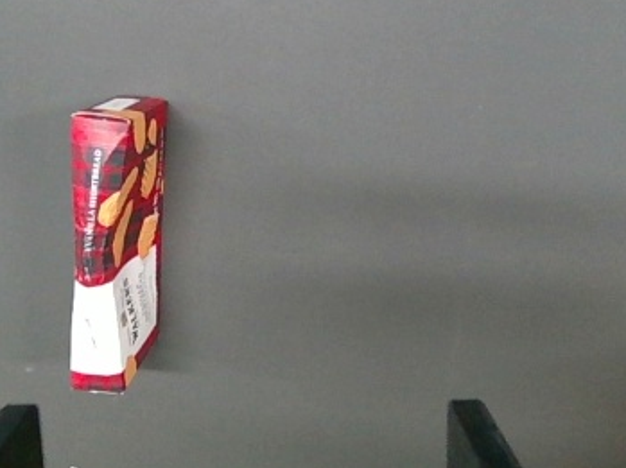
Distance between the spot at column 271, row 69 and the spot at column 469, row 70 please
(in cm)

14.8

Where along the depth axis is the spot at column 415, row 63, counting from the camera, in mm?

517

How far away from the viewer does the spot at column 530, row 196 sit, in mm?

553

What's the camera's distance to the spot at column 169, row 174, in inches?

22.4

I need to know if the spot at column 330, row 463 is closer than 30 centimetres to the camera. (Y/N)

N

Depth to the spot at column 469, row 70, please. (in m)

0.519

